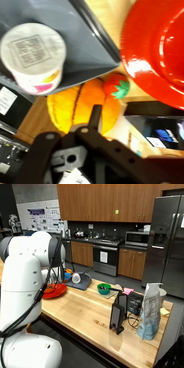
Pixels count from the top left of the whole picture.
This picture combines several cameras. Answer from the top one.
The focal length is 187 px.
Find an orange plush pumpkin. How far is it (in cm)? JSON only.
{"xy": [89, 102], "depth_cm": 31.4}
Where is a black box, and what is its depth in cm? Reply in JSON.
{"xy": [160, 130], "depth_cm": 40.1}
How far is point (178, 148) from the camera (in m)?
0.448
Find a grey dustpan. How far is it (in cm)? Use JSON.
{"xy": [86, 48], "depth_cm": 28.9}
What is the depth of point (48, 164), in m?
0.090
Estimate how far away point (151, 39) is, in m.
0.231
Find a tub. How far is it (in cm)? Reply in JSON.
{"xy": [32, 50], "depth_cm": 24.6}
